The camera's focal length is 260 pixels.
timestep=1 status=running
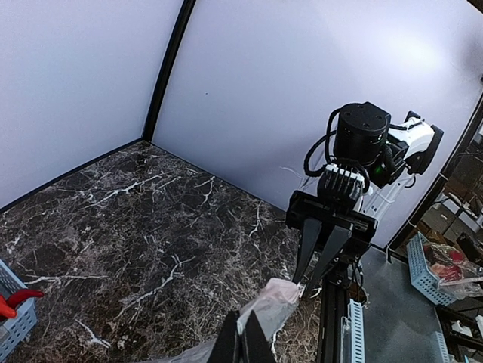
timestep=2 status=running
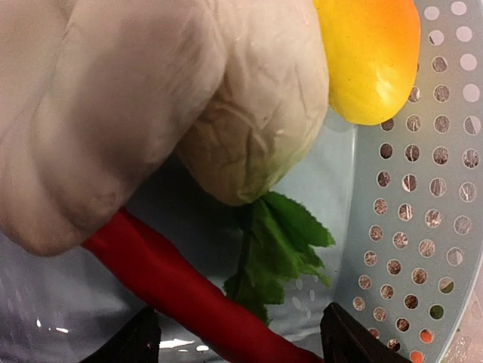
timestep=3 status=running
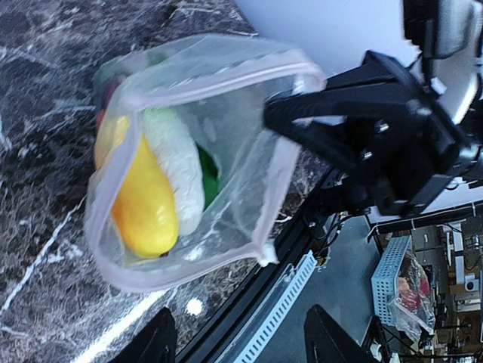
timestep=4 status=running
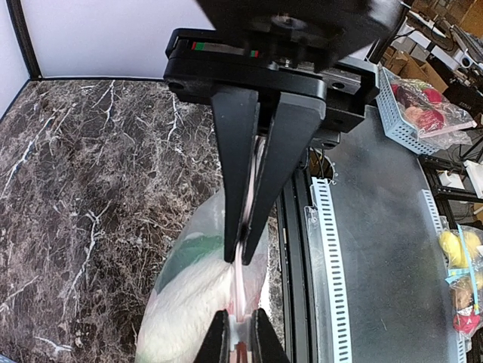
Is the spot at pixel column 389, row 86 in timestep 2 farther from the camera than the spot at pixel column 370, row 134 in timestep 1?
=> no
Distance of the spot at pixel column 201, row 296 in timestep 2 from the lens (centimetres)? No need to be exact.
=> 7 centimeters
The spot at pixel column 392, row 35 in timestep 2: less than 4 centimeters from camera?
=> no
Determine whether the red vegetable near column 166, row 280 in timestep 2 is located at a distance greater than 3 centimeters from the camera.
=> yes
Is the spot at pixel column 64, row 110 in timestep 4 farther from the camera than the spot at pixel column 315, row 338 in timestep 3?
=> yes
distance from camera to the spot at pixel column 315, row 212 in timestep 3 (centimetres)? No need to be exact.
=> 56 centimeters
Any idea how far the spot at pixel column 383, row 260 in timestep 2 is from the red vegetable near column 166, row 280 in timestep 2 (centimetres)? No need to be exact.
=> 12 centimeters
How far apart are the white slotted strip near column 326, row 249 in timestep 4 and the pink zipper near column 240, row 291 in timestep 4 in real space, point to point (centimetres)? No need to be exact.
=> 40 centimeters
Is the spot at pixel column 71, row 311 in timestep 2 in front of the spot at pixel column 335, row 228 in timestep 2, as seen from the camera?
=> yes
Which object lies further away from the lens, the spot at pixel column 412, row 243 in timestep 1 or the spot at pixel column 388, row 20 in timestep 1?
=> the spot at pixel column 412, row 243 in timestep 1
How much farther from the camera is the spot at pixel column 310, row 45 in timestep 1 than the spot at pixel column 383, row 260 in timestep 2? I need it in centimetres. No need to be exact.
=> 56 centimeters
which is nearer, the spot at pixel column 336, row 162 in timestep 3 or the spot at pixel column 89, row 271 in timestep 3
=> the spot at pixel column 336, row 162 in timestep 3
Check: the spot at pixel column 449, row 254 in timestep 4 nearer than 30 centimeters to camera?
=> no
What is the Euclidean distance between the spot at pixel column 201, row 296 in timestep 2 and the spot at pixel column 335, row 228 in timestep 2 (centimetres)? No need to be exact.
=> 10 centimeters
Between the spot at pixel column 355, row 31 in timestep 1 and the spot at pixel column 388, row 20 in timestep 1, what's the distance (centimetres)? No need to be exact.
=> 11 centimeters
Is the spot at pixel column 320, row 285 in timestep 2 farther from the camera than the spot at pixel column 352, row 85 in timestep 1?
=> no
